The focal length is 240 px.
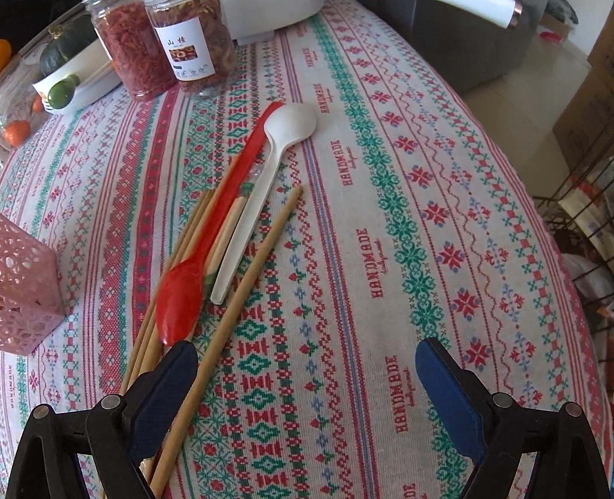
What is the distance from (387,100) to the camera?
0.199 meters

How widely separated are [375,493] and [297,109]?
249 millimetres

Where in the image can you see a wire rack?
[583, 215]

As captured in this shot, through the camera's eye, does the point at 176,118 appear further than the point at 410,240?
Yes

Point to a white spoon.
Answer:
(265, 180)

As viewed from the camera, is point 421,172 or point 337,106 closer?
point 421,172

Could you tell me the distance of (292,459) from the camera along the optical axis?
0.372ft

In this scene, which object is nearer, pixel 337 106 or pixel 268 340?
pixel 268 340

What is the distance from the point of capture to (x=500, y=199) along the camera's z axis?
15.9cm

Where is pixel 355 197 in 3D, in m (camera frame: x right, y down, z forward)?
(0.029, -0.037, 0.166)

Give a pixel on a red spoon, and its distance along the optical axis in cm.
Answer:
(199, 264), 14.7 cm

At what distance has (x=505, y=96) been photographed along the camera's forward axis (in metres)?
0.686

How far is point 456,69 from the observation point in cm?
48.5

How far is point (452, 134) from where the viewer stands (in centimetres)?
18.2

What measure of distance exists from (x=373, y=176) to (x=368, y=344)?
10.3 cm

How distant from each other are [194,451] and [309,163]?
0.614 ft

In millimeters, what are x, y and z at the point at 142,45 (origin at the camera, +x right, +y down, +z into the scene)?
(-150, -192, 166)

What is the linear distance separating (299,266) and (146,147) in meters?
0.168

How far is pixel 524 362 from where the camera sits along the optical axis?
0.118 metres

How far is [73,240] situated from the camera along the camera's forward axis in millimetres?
167
